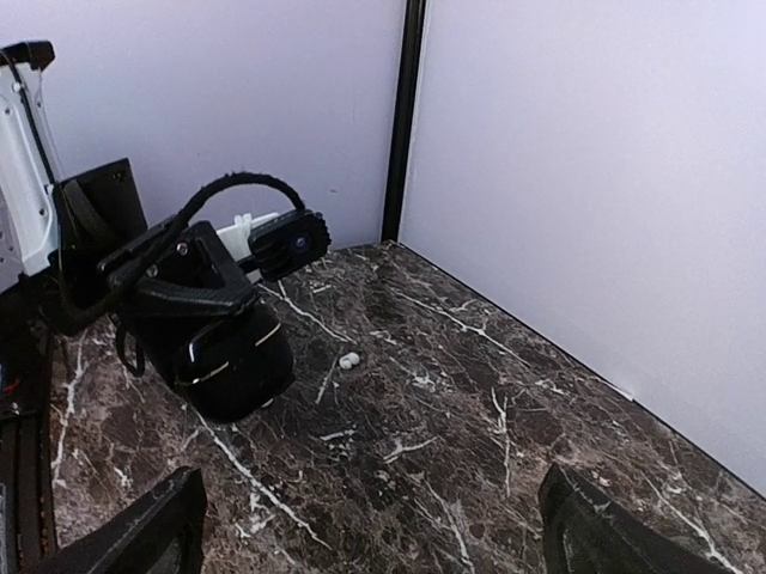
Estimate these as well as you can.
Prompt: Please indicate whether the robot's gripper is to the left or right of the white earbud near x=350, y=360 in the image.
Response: Right

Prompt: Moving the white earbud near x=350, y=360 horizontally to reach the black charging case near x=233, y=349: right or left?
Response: Left

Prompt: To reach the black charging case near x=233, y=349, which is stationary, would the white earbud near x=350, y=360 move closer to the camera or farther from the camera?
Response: Closer

